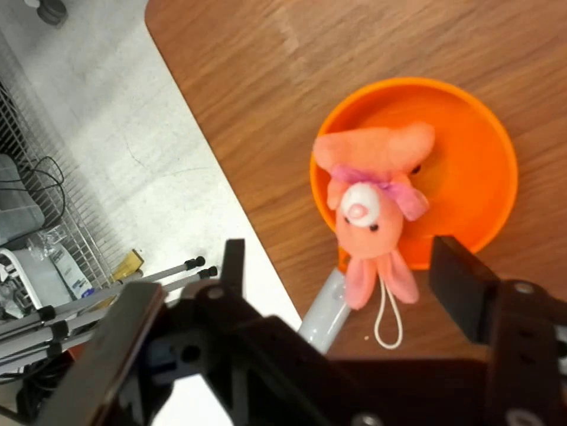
what is distance of the point at x=373, y=125 to the camera
(in inches) Answer in JSON.
Answer: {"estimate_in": 8.6}
distance the point at x=172, y=98 and the point at x=266, y=231
(in inches) Answer in JSON.
Answer: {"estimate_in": 33.1}
does the point at x=172, y=98 exceed 66in in distance from the camera
Answer in JSON.
Answer: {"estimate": false}
The point at x=458, y=58 is how far from the camera? (in inches) Answer in JSON.
Answer: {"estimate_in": 8.1}
how about the point at x=266, y=231, is it farther than 21in from the camera
Answer in JSON.
Answer: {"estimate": false}
Tell me the distance between the point at x=380, y=393 and the point at x=51, y=90. (in inches) Answer in JSON.
Answer: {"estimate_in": 50.3}
